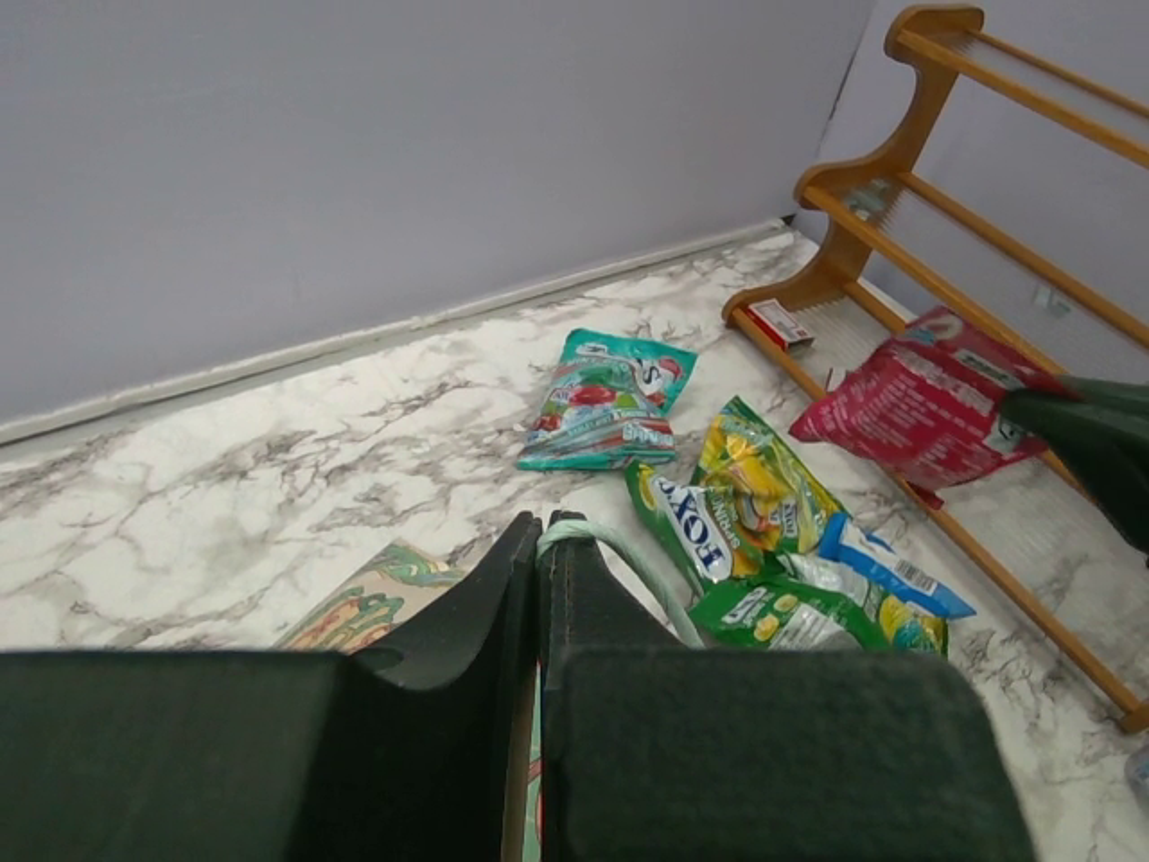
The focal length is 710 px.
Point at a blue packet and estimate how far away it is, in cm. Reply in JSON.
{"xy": [868, 555], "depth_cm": 53.1}
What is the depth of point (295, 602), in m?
0.48
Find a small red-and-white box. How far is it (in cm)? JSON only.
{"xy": [772, 318], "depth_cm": 73.0}
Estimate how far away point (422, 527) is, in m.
0.53
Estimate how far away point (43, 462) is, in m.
0.53
